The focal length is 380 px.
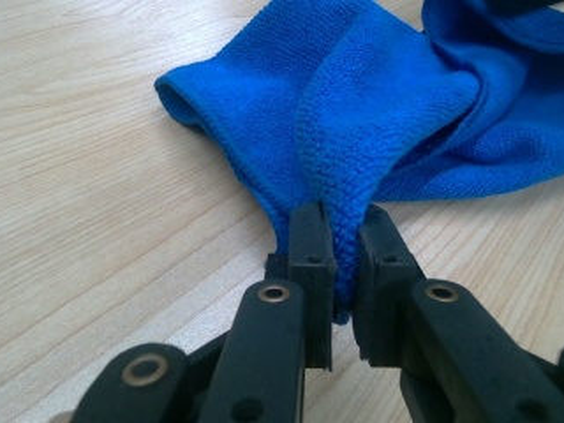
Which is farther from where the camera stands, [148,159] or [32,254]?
[148,159]

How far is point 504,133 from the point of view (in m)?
0.16

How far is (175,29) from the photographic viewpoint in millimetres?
213

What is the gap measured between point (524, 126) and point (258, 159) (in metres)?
0.12

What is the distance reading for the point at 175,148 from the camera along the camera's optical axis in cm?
16.6

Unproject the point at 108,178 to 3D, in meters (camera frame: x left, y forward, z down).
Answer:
(0.069, 0.155, -0.013)

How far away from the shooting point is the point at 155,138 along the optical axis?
16.8 cm

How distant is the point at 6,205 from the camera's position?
0.14 meters

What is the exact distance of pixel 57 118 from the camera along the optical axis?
0.555ft

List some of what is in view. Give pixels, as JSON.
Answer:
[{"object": "cloth", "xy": [381, 106]}]

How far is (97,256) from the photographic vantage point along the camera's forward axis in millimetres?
136

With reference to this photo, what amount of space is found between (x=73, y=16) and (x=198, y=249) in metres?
0.16

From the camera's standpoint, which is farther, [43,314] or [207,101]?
[207,101]

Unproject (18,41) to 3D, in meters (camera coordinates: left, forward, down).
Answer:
(0.131, 0.195, -0.085)

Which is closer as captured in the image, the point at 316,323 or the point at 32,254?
the point at 316,323

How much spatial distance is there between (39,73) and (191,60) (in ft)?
0.23

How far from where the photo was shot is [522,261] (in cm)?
15.2

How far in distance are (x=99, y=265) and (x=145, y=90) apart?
0.298 feet
